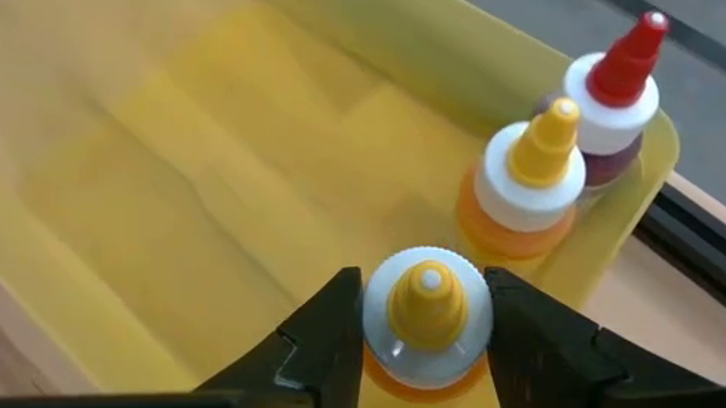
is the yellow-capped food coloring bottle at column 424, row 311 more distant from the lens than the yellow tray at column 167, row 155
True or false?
false
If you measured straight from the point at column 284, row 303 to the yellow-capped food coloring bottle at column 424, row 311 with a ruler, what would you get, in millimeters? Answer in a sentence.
The distance of the point at column 284, row 303 from the yellow-capped food coloring bottle at column 424, row 311 is about 136 millimeters.
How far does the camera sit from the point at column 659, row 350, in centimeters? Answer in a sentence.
Looking through the camera, the point at column 659, row 350 is about 19.4 centimeters away.
